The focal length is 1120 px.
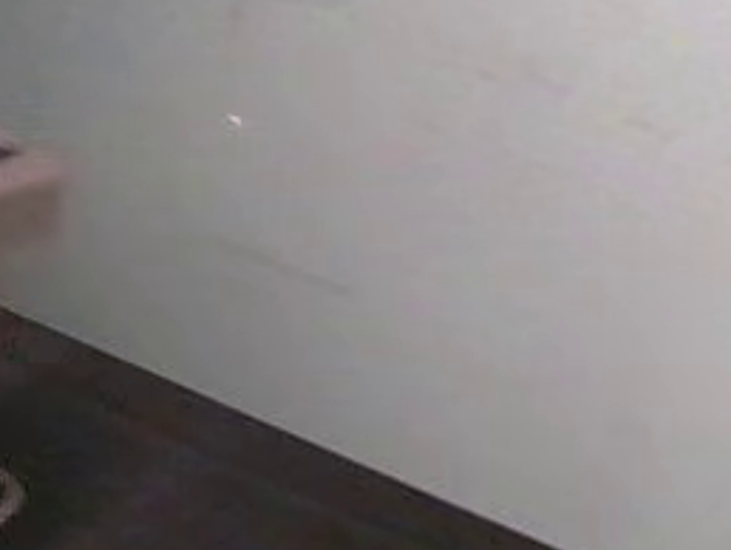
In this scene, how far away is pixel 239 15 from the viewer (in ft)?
2.536

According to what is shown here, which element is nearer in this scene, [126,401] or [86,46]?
[126,401]

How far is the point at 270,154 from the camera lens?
0.792 m

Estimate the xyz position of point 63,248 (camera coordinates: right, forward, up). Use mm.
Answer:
(-232, 871, 19)

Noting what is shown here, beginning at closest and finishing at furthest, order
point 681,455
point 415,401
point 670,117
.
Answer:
point 670,117 → point 681,455 → point 415,401

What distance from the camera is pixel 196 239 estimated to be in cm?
82.9

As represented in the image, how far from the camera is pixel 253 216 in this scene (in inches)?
31.85

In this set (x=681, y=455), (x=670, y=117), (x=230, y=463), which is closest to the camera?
(x=230, y=463)

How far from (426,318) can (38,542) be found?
432 mm

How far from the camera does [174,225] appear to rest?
83.2 cm

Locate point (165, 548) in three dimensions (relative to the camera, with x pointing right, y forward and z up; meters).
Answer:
(-0.072, 0.398, -0.099)

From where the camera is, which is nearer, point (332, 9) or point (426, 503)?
point (426, 503)

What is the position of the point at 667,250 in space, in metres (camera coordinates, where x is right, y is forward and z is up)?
(0.193, 0.713, 0.015)

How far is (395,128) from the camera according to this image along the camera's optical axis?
75.5 cm

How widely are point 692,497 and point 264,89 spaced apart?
40.6 centimetres

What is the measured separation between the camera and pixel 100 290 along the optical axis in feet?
2.854

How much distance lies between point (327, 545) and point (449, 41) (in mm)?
403

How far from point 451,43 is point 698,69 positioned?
15.5cm

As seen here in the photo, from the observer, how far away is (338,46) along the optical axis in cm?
75.5

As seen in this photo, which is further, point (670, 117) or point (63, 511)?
point (670, 117)

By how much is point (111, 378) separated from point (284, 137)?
327 millimetres

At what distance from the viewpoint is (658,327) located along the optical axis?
72.7 centimetres

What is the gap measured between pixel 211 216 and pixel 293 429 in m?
0.170
